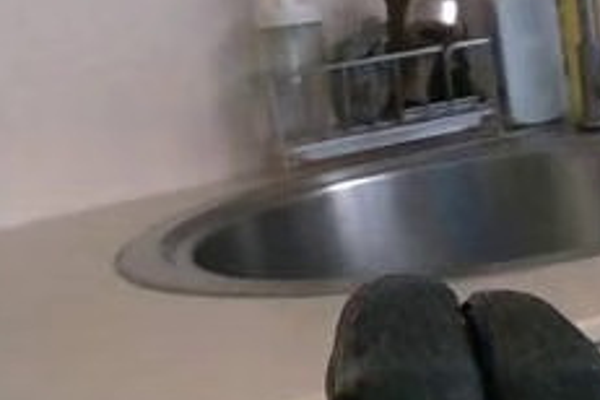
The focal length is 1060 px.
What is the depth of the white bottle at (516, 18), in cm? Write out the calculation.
Real size ≈ 6.0 cm
Edge pixels: (493, 22), (557, 12)
Apparent size = √((557 − 493)² + (22 − 12)²) = 65 px
Depth = focal length × real size ÷ apparent size = 1060 × 6.0 ÷ 65 = 97.8 cm
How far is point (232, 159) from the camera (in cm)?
92.6
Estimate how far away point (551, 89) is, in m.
0.948
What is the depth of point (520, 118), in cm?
94.4
